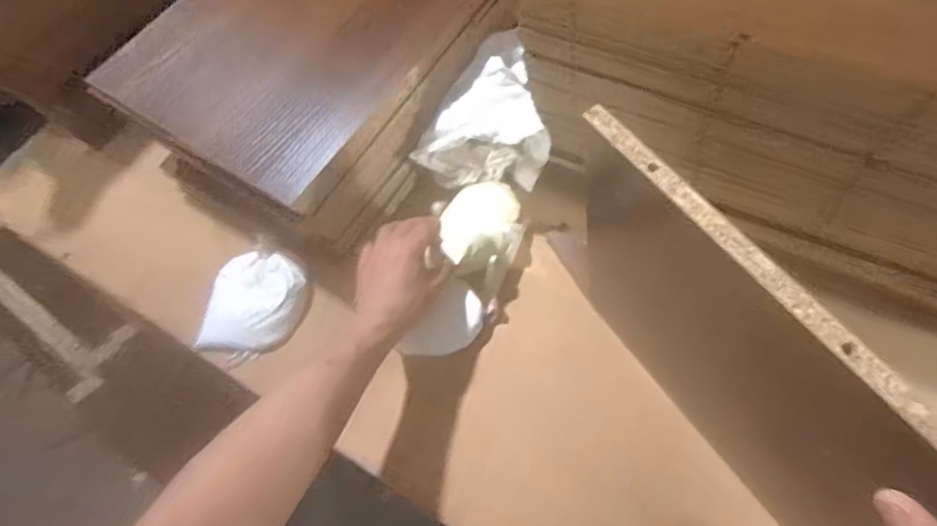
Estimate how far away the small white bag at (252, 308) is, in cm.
64.6
